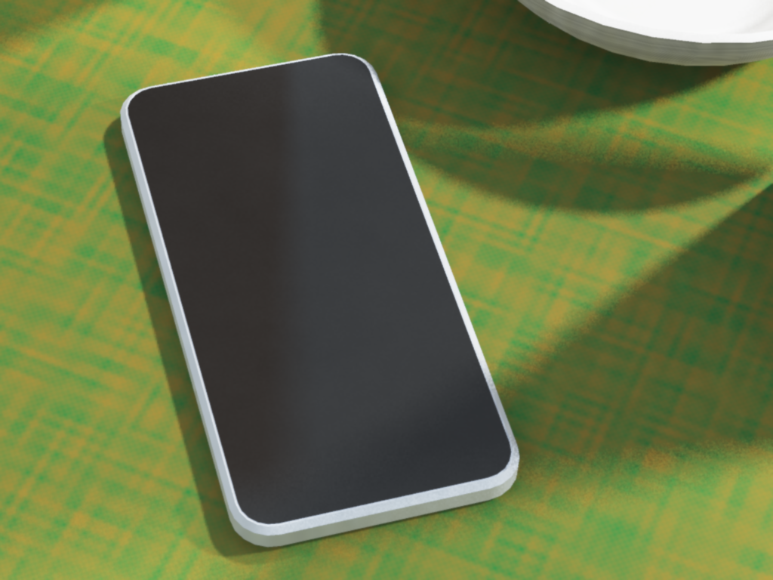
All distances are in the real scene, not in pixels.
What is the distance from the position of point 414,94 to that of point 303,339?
0.313 feet

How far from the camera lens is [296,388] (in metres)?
0.545

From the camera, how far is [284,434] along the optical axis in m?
0.537

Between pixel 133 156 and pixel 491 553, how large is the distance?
5.75 inches

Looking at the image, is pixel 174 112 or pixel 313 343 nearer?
pixel 313 343

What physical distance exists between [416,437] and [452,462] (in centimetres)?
1.1

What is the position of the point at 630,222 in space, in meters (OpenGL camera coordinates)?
(0.064, 0.018, -0.592)

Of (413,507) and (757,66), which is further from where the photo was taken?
(757,66)

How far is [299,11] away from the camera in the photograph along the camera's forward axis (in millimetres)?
636

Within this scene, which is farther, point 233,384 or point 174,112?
point 174,112

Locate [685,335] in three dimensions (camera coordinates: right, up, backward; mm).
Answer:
(75, -11, -569)

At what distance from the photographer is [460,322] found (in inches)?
22.02

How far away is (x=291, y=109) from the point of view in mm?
601

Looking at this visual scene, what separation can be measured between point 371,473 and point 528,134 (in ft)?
0.404

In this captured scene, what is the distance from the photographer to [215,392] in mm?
544

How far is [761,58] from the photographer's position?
59.5cm

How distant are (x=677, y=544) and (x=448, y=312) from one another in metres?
0.081

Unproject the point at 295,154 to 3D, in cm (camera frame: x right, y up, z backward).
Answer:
(-2.4, 3.5, -59.2)

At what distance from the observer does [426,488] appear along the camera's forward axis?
52.9cm

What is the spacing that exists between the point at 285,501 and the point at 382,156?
0.360ft

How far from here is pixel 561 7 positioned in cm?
58.1
